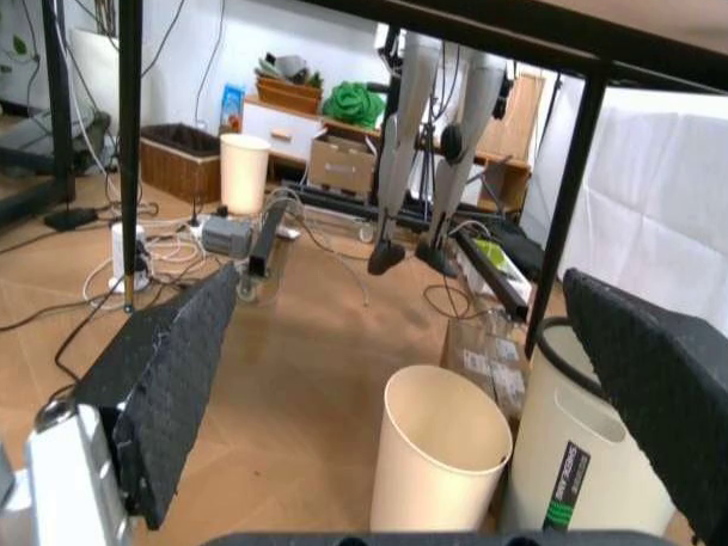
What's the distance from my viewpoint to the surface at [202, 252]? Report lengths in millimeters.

1528

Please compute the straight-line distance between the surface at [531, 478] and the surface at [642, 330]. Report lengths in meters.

0.526

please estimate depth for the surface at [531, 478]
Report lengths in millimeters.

541

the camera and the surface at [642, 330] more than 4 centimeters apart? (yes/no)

Yes

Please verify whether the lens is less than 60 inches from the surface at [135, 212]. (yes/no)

Yes

